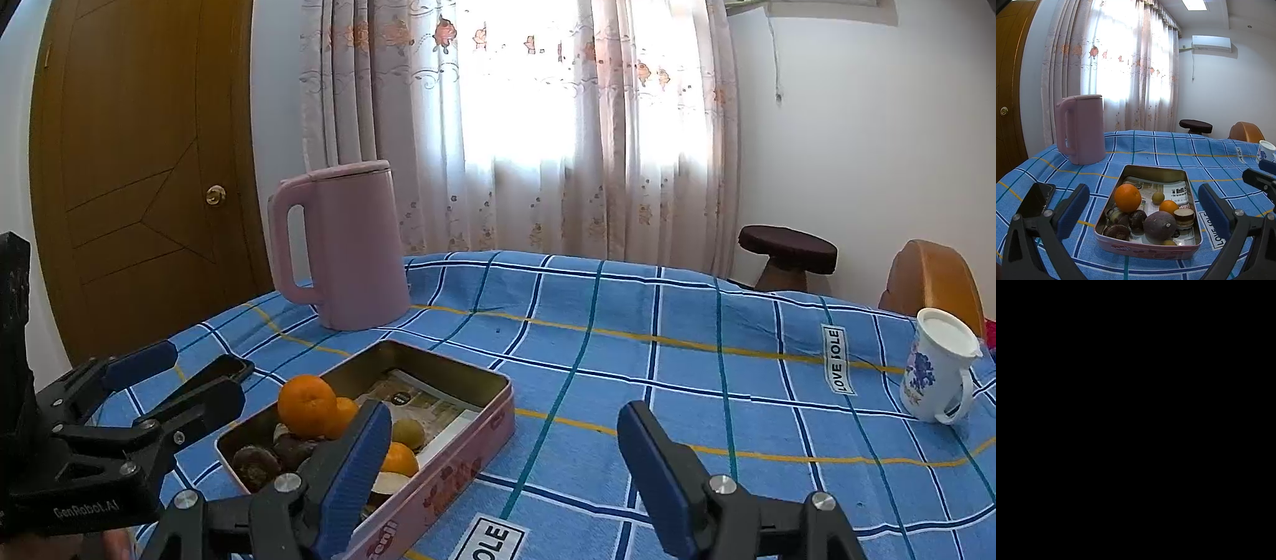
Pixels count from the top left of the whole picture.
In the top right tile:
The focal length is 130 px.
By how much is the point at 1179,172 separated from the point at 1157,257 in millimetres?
203

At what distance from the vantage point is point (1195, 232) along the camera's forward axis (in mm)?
154

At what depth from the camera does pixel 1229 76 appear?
1847 mm

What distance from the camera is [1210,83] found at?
2131mm

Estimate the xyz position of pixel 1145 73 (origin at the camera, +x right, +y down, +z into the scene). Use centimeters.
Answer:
(10.9, -85.0, 152.1)

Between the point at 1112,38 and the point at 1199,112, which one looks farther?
the point at 1199,112

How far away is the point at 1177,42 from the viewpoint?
202.3cm

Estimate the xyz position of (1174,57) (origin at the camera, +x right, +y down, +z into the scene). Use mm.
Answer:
(703, -1583, 2093)

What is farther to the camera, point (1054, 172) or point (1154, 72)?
point (1154, 72)

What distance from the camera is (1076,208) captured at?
8.0 cm

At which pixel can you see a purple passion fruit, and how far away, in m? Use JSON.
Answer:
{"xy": [1159, 224], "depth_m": 0.155}

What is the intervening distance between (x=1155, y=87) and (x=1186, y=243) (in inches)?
77.74

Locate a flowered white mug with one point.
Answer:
[1265, 151]

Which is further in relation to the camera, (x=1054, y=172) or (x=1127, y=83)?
(x=1127, y=83)

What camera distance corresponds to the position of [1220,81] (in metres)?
2.00

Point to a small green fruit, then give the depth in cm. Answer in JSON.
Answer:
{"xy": [1158, 197], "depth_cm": 24.4}

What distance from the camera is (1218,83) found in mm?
2036

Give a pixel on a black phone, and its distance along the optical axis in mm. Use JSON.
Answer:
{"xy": [1036, 199], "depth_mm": 212}

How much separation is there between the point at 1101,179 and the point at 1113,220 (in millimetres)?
153

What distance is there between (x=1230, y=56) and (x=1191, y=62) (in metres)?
0.87

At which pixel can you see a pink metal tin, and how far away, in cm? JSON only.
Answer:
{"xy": [1147, 251], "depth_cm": 12.5}

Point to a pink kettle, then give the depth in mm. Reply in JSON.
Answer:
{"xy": [1081, 129], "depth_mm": 366}

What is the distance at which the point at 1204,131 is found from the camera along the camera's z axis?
198.8 cm
